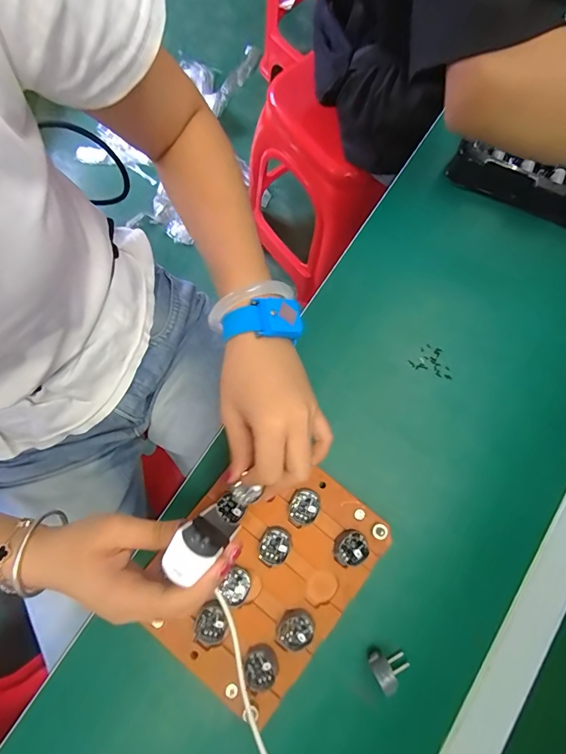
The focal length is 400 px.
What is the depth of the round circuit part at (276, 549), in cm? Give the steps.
Opposite edges: (274, 526), (274, 566)
True size ≈ 3.4 cm
Size in pixels = 566 − 526 = 40 px
Depth = focal length × true size ÷ size in pixels = 400 × 3.4 ÷ 40 = 34.0 cm
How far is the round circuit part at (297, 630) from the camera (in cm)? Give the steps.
Opposite edges: (295, 608), (295, 652)
True size ≈ 3.5 cm
Size in pixels = 652 − 608 = 44 px
Depth = focal length × true size ÷ size in pixels = 400 × 3.5 ÷ 44 = 31.8 cm
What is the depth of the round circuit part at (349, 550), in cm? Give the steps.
Opposite edges: (351, 529), (351, 567)
True size ≈ 3.2 cm
Size in pixels = 567 − 529 = 38 px
Depth = focal length × true size ÷ size in pixels = 400 × 3.2 ÷ 38 = 33.7 cm
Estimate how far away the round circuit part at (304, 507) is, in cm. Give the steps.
Opposite edges: (304, 488), (304, 526)
True size ≈ 3.3 cm
Size in pixels = 526 − 488 = 38 px
Depth = focal length × true size ÷ size in pixels = 400 × 3.3 ÷ 38 = 34.7 cm
